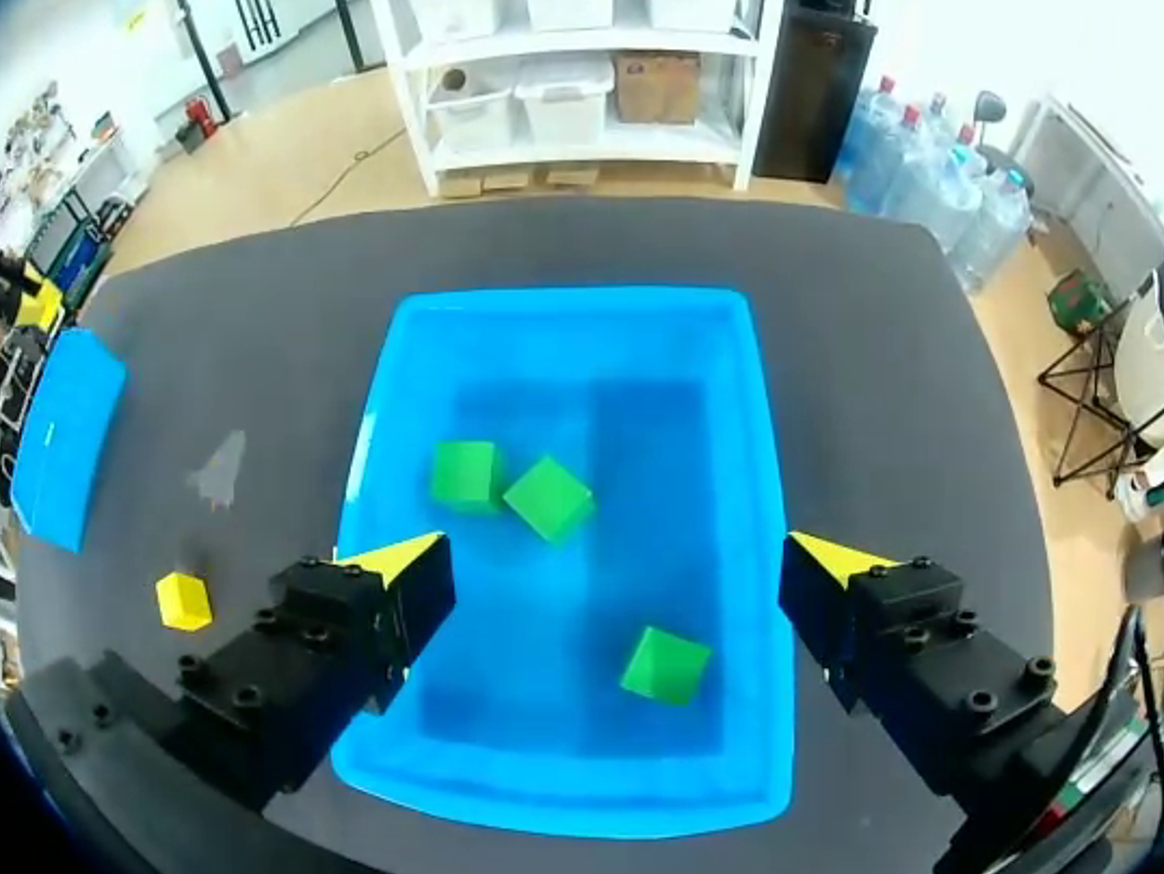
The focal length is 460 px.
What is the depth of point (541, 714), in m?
0.17
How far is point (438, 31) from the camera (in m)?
0.96
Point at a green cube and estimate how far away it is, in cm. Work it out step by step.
Location: (554, 502)
Edge pixels: (525, 473), (576, 524)
Apparent size = √((576 - 525)² + (524 - 473)²) = 72 px
Real size ≈ 3.2 cm
Depth = focal length · real size / apparent size = 460 · 3.2 / 72 = 20.4 cm
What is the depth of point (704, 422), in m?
0.25
